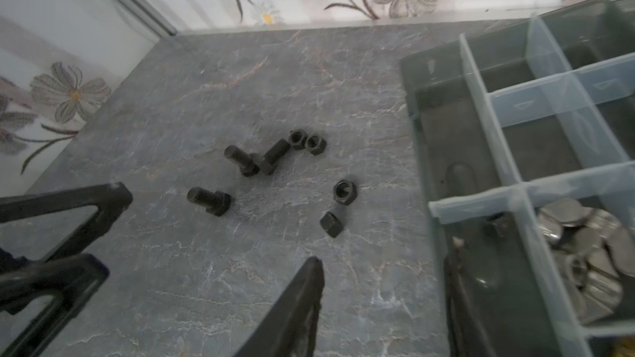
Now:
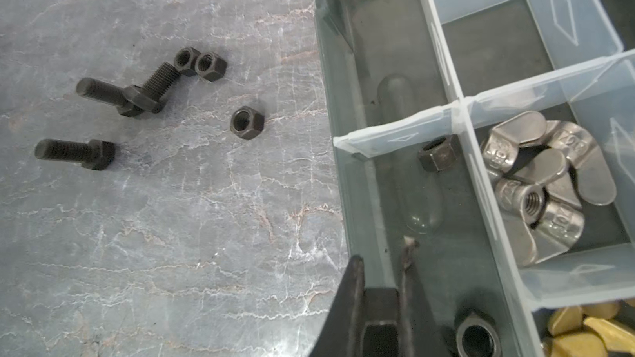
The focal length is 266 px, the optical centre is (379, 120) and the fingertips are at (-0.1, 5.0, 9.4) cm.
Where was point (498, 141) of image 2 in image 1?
[545, 218]
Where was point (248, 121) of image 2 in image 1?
[348, 189]
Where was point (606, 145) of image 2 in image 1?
[631, 229]
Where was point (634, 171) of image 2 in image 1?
out of view
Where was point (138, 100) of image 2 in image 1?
[262, 164]
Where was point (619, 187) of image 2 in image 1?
out of view
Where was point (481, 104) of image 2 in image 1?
[531, 190]
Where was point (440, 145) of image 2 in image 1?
[500, 217]
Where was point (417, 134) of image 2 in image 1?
[483, 207]
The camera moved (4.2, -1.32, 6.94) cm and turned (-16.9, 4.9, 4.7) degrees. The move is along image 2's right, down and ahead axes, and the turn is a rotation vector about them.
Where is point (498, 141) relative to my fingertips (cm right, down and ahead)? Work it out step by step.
In image 1: (545, 218)
Lens distortion: small, but non-square pixels can throw off triangulation
Estimated depth ≈ 14.4 cm
Right of the camera = (x − centre x) × depth ÷ focal length = (498 − 379) × 14.4 ÷ 266 = 6.4 cm
Down from the camera = (y − centre y) × depth ÷ focal length = (141 − 120) × 14.4 ÷ 266 = 1.1 cm
Offset = (right, down, depth) − fingertips = (6.4, 1.1, 14.4) − (-0.1, 5.0, 9.4) = (6.5, -3.9, 5.0) cm
Between the fingers? no
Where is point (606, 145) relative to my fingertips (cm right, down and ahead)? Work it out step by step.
In image 1: (631, 229)
Lens distortion: small
With the camera's turn undone = (631, 229) rotated by (16.9, -4.9, -4.7) degrees = (582, 124)
Disparity in x = 582 − 606 = -24 px
Pixels from centre = 582 − 379 = 203 px
Depth = (focal length × move right − pixels from centre × move ahead) ÷ disparity = (266 × 4.2 − 203 × 6.94) ÷ (-24) = (1117.2 − 1408.82) ÷ (-24) = -291.62 ÷ (-24) = 12.2 cm
Right of the camera = (x − centre x) × depth ÷ focal length = (606 − 379) × 12.2 ÷ 266 = 10.4 cm
Down from the camera = (y − centre y) × depth ÷ focal length = (145 − 120) × 12.2 ÷ 266 = 1.1 cm
Offset = (right, down, depth) − fingertips = (10.4, 1.1, 12.2) − (-0.1, 5.0, 9.4) = (10.5, -3.9, 2.8) cm
Between the fingers? no
